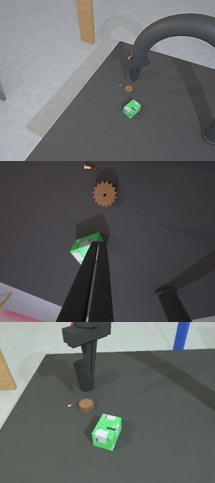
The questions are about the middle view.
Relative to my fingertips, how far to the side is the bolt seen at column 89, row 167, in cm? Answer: left: 2.8cm
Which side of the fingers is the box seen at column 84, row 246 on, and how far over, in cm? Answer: left: 4.9cm
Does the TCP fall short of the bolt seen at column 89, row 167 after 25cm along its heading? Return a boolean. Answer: false
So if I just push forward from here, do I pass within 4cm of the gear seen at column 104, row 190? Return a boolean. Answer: false
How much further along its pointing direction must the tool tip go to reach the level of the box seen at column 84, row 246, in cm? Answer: 8.0cm
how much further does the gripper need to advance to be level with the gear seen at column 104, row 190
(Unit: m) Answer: 0.111m
